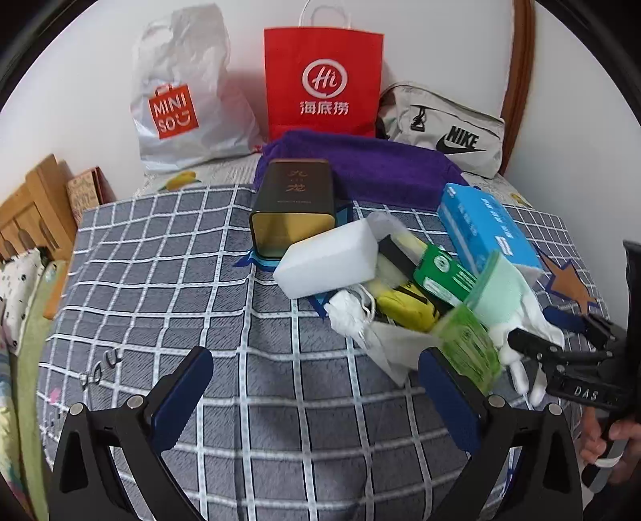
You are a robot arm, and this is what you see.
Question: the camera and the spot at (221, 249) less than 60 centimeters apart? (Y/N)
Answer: Y

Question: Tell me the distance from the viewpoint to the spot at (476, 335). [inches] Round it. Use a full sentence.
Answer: The spot at (476, 335) lies at roughly 6 inches from the camera.

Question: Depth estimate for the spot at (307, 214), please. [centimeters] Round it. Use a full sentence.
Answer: The distance between the lens and the spot at (307, 214) is 21 centimeters.

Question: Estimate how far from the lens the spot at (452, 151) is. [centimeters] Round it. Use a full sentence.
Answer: From the lens, the spot at (452, 151) is about 43 centimeters away.

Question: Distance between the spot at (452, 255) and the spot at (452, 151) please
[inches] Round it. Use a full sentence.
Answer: As the crow flies, the spot at (452, 255) to the spot at (452, 151) is 13 inches.

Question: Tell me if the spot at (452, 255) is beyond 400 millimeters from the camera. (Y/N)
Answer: N

